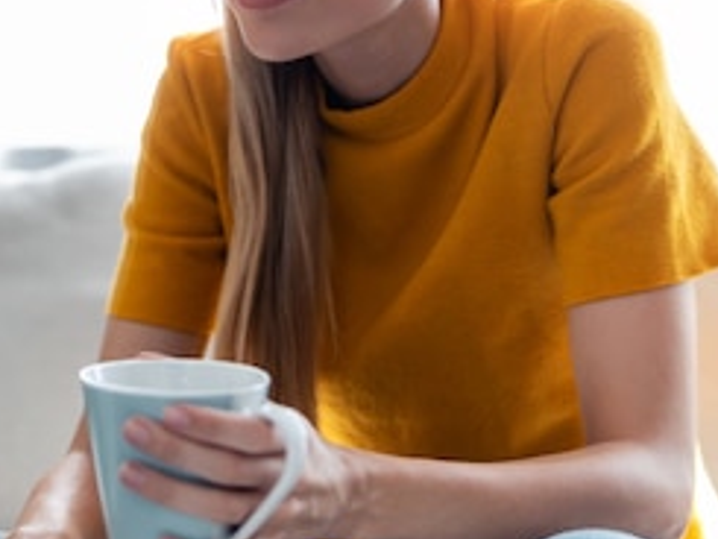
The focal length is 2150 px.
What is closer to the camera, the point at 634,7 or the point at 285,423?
the point at 285,423

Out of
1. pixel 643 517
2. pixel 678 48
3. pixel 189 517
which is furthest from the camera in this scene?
pixel 678 48

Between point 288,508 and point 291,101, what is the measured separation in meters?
0.53

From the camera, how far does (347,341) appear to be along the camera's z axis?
159 cm

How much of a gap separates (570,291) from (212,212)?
0.32 m

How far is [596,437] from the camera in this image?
1.44 meters

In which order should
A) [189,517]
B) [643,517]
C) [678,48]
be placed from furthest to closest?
1. [678,48]
2. [643,517]
3. [189,517]

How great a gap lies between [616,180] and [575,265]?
6cm

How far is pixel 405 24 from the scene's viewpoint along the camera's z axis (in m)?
1.60

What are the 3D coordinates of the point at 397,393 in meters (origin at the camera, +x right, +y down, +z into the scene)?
(0.03, 0.09, 1.57)

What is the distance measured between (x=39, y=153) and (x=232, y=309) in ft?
4.22

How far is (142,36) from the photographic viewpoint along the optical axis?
2.68 metres

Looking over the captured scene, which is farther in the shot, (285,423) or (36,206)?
(36,206)

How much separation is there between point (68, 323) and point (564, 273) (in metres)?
0.94

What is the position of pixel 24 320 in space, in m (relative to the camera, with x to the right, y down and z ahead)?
(-0.36, 0.06, 2.33)

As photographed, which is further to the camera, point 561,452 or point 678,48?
point 678,48

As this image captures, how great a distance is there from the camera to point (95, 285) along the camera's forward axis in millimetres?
2320

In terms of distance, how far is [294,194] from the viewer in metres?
1.57

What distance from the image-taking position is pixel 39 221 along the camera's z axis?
240 cm

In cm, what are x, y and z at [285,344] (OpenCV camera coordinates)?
(-5, 5, 154)

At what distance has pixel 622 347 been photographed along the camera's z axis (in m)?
1.44

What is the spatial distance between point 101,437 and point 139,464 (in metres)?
0.02

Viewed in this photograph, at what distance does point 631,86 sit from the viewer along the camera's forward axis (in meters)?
1.49
